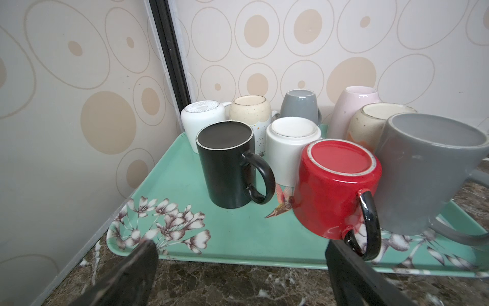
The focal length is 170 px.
[request] If a sideways scanning beam hits the black mug at pixel (228, 156) after the grey mug at pixel (432, 150), is it travelling toward the right or left?
[reply] left
[request] Viewed in portrait after a clockwise quarter-turn, does the red mug at pixel (340, 170) lie toward the top or bottom?
[reply] bottom
[request] If the robot grabbed the red mug at pixel (340, 170) when it meant to grab the black mug at pixel (228, 156), did it err to the right or left?
[reply] right
